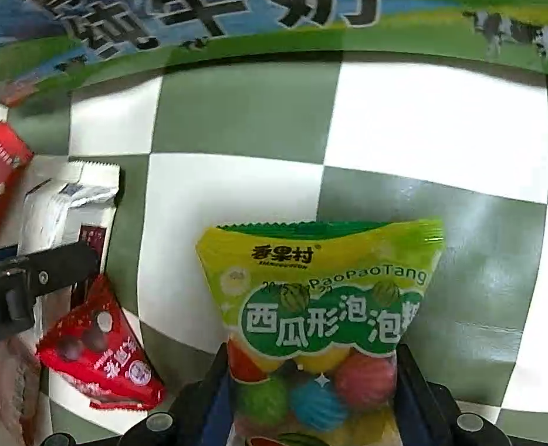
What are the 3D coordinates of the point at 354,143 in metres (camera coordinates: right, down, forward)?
(0.027, -0.028, 0.122)

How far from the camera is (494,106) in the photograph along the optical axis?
0.359 feet

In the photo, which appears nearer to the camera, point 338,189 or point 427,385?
point 427,385

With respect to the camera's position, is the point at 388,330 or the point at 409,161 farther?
the point at 409,161

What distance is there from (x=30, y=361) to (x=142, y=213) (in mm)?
136

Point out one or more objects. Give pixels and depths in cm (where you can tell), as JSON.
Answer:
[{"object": "silver packet", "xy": [64, 207], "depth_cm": 16.0}, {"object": "pinkish packet", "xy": [14, 389], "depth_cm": 17.3}, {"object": "yellow-green bubble gum bag", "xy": [322, 331], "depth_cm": 9.1}, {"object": "small red triangular packet", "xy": [105, 354]}]

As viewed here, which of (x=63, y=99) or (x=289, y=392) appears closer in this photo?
(x=289, y=392)

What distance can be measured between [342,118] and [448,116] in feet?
0.125

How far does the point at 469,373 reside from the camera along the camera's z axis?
10.3cm

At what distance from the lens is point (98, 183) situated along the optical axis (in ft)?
0.538

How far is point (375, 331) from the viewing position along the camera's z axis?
89 mm

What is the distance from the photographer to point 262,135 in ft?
0.435

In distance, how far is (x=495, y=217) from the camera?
10.6cm

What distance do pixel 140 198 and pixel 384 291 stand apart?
112 mm

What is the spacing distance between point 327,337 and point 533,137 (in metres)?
0.101

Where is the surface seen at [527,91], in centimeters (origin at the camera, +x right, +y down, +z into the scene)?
(9.3, -5.2, 10.6)

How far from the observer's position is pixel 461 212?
11.0 cm

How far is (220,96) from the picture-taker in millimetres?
141
